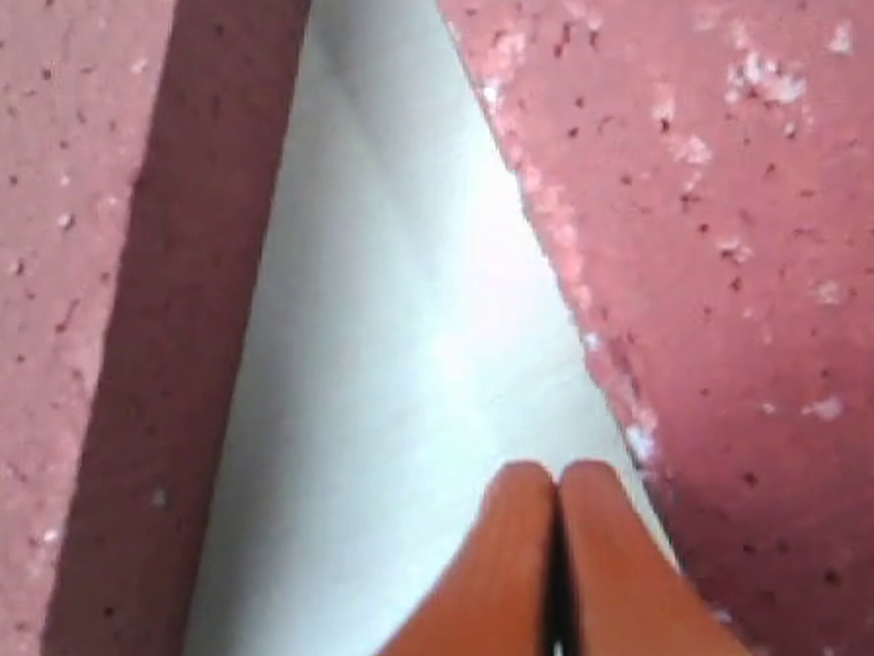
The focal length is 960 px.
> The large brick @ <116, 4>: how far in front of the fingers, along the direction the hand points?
2.4 cm
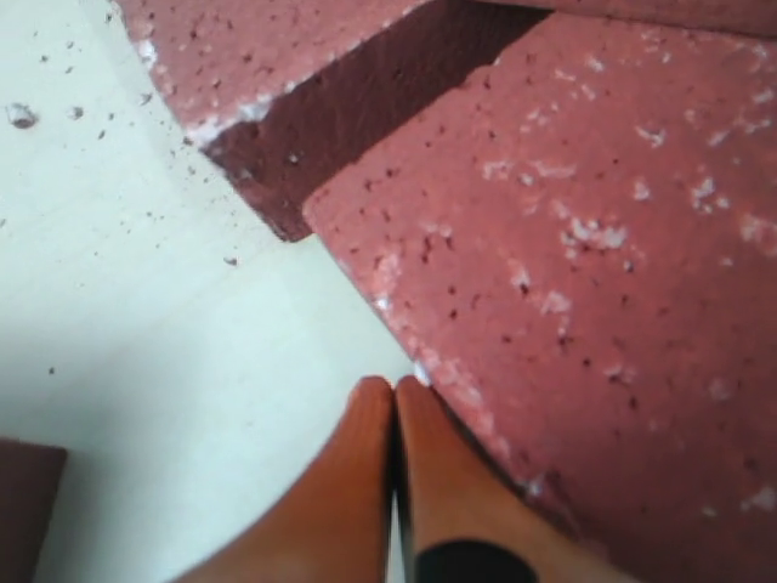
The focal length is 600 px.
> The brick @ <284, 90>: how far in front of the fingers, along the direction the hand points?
2.0 cm
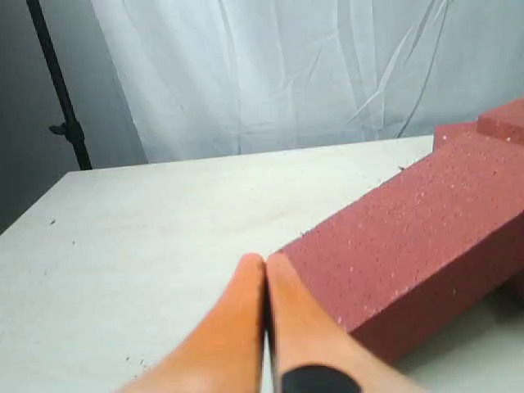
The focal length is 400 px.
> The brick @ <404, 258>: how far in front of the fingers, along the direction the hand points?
15.3 cm
